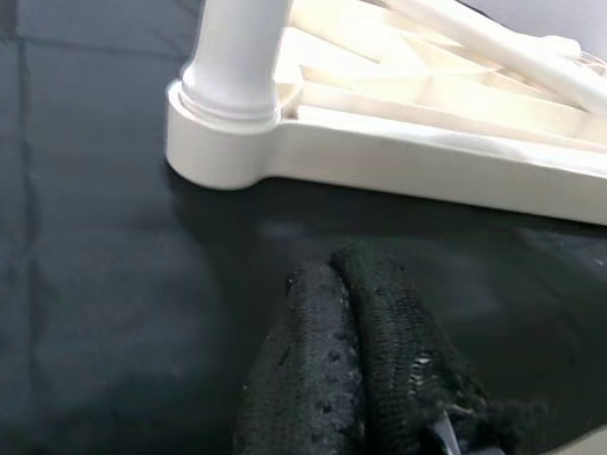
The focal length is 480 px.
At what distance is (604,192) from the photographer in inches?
11.27

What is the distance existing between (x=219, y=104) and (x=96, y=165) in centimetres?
6.3

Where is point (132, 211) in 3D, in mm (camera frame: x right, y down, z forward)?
(-71, -7, 197)

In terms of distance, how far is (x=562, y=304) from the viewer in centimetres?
24.2

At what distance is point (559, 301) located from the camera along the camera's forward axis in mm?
242

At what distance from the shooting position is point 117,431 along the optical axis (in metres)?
0.14

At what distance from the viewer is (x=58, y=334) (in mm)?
149

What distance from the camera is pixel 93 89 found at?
0.859 feet

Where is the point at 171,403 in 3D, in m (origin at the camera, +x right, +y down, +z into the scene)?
(-0.041, 0.055, 0.148)

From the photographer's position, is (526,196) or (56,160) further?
(526,196)

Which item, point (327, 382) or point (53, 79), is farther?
point (53, 79)

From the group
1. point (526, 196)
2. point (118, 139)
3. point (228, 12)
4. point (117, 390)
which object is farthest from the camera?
point (526, 196)

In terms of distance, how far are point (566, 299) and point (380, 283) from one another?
0.21 metres

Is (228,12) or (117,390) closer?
(117,390)

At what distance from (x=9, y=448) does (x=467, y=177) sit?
23.6 cm

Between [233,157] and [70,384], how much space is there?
112mm

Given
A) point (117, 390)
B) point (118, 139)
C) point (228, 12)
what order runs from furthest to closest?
point (118, 139) > point (228, 12) > point (117, 390)

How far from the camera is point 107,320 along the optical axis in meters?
0.16

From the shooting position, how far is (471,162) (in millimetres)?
257

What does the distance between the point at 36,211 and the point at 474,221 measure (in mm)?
219

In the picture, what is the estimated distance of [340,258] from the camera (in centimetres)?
8.8

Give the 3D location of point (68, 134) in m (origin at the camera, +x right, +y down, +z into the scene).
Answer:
(-0.111, -0.044, 0.224)

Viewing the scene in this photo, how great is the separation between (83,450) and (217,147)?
0.409 ft
